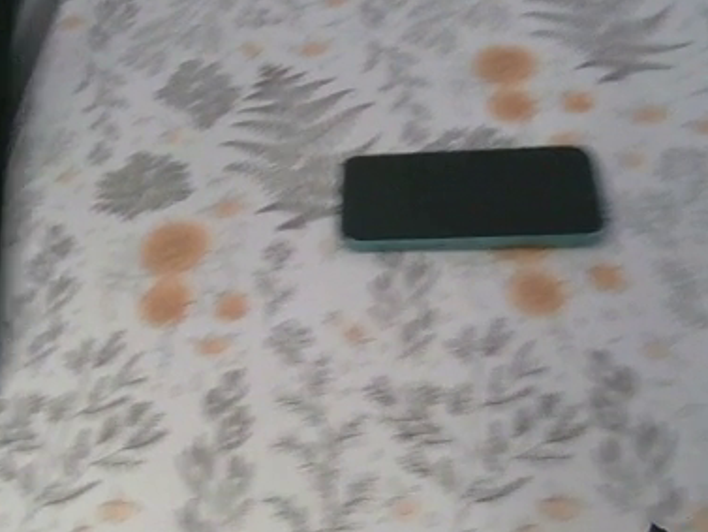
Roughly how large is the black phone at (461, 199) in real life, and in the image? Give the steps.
Real span ≈ 14.3 cm
Edges: (341, 202), (599, 196)
Span in pixels = √((599 - 341)² + (202 - 196)²) = 258 px
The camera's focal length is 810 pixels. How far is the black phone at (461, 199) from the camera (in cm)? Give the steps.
Distance = focal length × real span / span in pixels = 810 × 14.3 / 258 = 44.9 cm
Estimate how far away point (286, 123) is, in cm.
52.3
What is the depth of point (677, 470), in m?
0.36
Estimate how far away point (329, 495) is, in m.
0.37
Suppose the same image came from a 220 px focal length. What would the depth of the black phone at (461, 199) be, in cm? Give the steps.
Distance = focal length × real span / span in pixels = 220 × 14.3 / 258 = 12.2 cm
